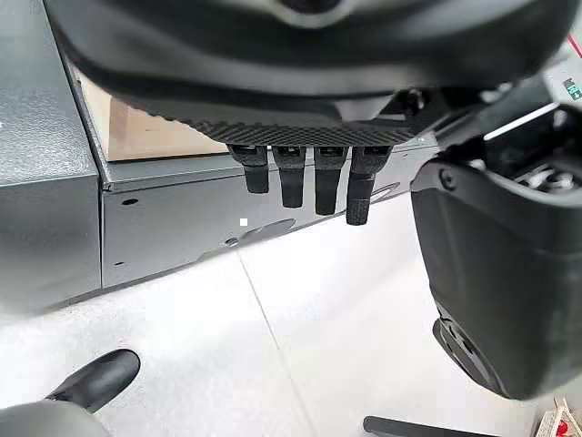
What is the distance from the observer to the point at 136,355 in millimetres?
510

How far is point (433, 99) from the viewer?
0.057 metres

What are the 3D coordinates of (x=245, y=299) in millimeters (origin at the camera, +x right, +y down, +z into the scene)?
(-141, 164, 638)

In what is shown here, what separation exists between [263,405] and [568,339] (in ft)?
2.330

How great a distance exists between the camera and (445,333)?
0.095m

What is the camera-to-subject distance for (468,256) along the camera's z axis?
6.8cm

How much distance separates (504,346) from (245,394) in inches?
26.36

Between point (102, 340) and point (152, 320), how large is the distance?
3.21 inches

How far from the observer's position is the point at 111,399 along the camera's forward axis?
1.498 ft

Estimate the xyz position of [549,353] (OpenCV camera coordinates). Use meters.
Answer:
(0.055, 0.028, 0.061)

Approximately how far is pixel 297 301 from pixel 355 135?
2.225 ft

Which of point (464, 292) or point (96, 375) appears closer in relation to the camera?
point (464, 292)

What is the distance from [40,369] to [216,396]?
30.9 cm

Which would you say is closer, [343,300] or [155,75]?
[155,75]

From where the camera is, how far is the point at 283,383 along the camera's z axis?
67.0 cm

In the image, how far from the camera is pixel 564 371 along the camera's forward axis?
0.202 ft

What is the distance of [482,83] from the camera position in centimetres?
5.0

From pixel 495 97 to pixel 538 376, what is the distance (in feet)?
0.212

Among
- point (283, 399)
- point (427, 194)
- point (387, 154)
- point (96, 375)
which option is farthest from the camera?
point (283, 399)

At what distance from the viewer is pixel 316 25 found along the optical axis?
4.1cm

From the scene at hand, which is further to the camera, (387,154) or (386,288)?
(386,288)

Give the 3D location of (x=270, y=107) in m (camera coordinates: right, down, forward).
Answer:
(-0.007, -0.024, 0.054)

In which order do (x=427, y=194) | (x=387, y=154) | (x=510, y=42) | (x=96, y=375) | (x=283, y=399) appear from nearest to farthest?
1. (x=510, y=42)
2. (x=427, y=194)
3. (x=387, y=154)
4. (x=96, y=375)
5. (x=283, y=399)
